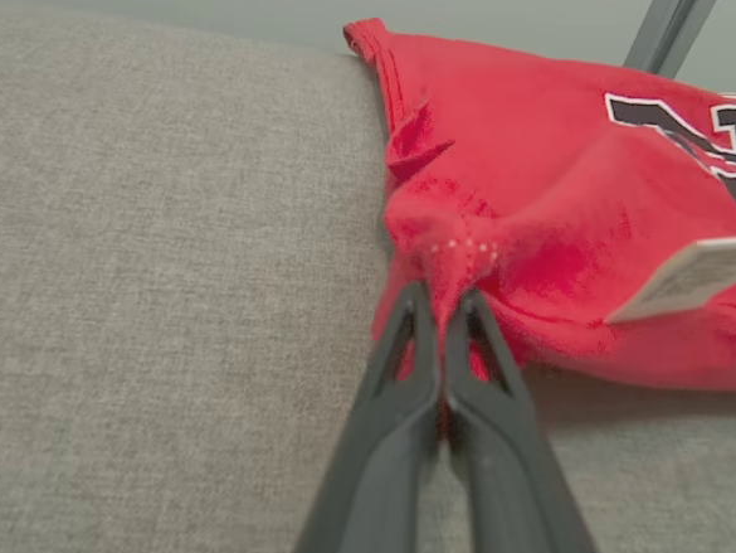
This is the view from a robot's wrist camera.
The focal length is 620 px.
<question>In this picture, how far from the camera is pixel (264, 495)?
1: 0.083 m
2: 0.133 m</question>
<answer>2</answer>
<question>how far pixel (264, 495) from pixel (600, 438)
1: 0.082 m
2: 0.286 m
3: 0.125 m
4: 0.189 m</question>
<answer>1</answer>
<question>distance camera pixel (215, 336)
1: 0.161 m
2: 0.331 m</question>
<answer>1</answer>
